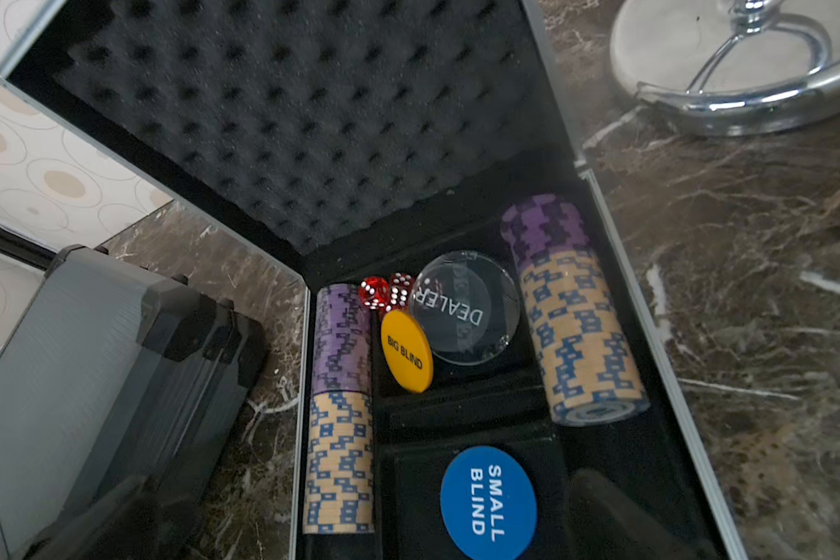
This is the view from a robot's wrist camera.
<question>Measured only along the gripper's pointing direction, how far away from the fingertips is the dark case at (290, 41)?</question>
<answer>about 5.9 in</answer>
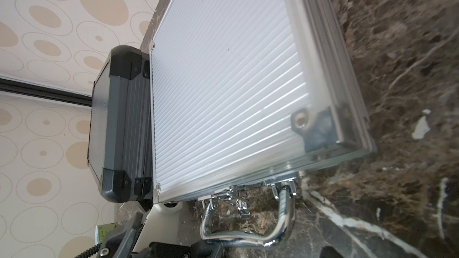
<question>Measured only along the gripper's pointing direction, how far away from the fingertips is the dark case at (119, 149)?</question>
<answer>about 7.1 in</answer>
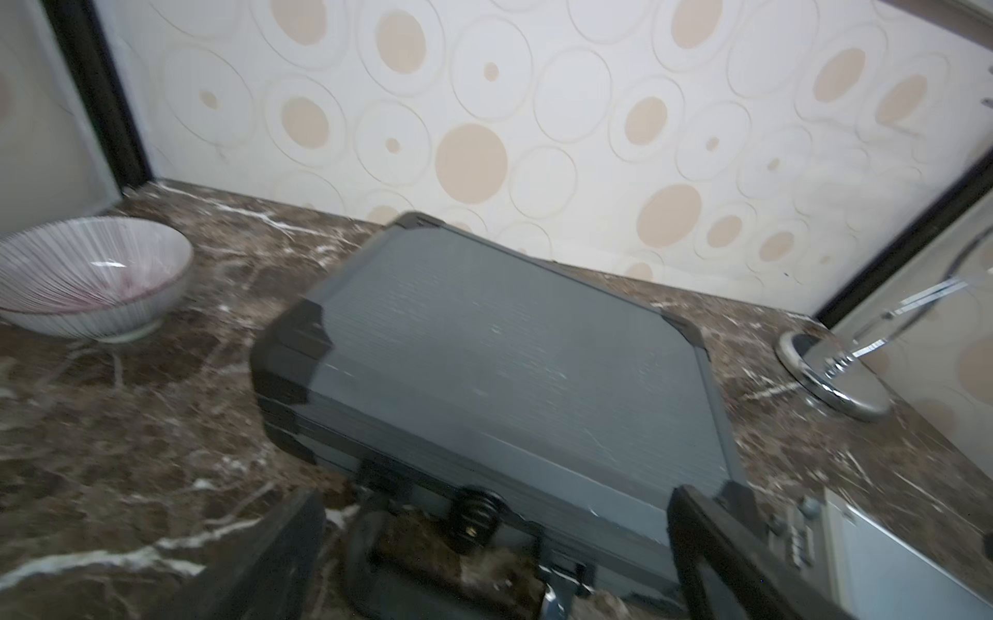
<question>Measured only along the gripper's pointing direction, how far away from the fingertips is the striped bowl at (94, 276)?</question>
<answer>about 8.2 in</answer>
